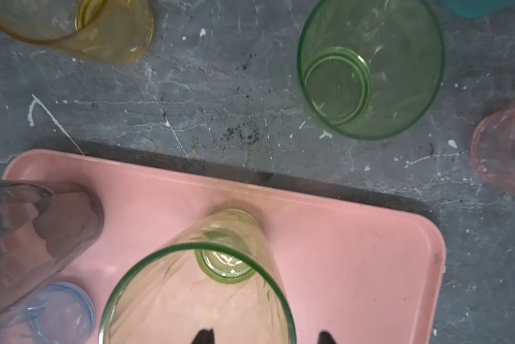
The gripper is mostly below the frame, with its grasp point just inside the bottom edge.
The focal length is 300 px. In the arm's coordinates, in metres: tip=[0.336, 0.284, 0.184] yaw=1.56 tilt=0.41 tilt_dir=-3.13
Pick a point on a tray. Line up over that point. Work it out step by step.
Tray: pixel (361, 257)
Going straight down, the gripper lands at: (262, 223)
Error right in the image ≈ 0.088 m
Error up in the image ≈ -0.030 m
Image right, in the arm's axes = (cos(yaw), sin(yaw)) = (cos(1.56), sin(1.56)) = (0.011, 1.000)
Image up, in the arm's axes = (-sin(yaw), cos(yaw)) = (-1.000, 0.011)
Move = error right · image right + error up · image up = 0.088 · (0.011, 1.000) + (-0.030) · (-1.000, 0.011) = (0.031, 0.088) m
Goal = tip + move = (0.336, 0.284) + (0.031, 0.088) = (0.367, 0.372) m
Length of the move = √(0.031² + 0.088²) = 0.093 m
Lined up already (within 0.02 m)? 0.093 ≥ 0.02, so no
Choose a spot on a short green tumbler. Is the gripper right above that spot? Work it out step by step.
Short green tumbler: pixel (358, 83)
Going straight down, the gripper lands at: (262, 223)
Error right in the image ≈ 0.083 m
Error up in the image ≈ 0.113 m
Image right, in the arm's axes = (cos(yaw), sin(yaw)) = (cos(1.56), sin(1.56)) = (0.011, 1.000)
Image up, in the arm's axes = (-sin(yaw), cos(yaw)) = (-1.000, 0.011)
Move = error right · image right + error up · image up = 0.083 · (0.011, 1.000) + 0.113 · (-1.000, 0.011) = (-0.112, 0.084) m
Goal = tip + move = (0.336, 0.284) + (-0.112, 0.084) = (0.224, 0.368) m
Length of the move = √((-0.112)² + 0.084²) = 0.140 m
Lined up (within 0.02 m)? 0.140 ≥ 0.02, so no
